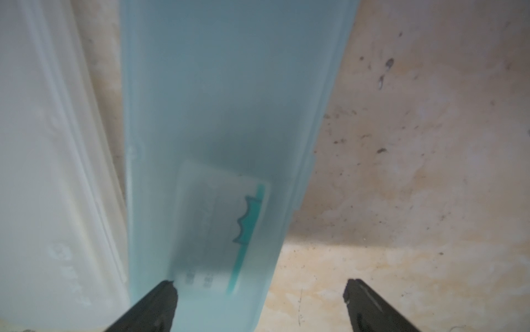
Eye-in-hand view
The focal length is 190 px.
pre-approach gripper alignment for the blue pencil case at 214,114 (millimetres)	22 left, then 73 up
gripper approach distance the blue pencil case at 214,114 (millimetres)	23
